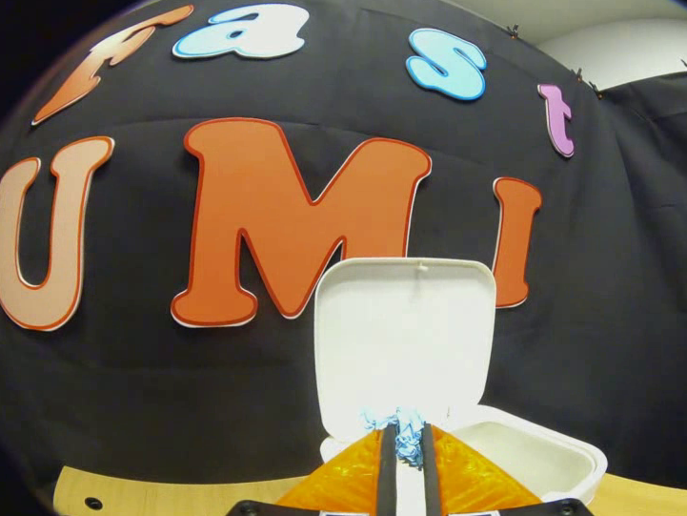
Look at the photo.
lens-to-white garbage bin at pixel 545,463 distance	0.198m
estimated depth of the spot at 479,140	0.543m
d(the white garbage bin at pixel 545,463, the spot at 541,117)	0.872m
straight-line distance the spot at 644,413 to the spot at 347,188	0.878m
viewer distance to the spot at 347,188	0.447m
farther item, the spot at 644,413 vs the spot at 541,117	The spot at 541,117
the spot at 325,356 distance from lens	0.276m
the spot at 211,370 z distance from camera	0.401m
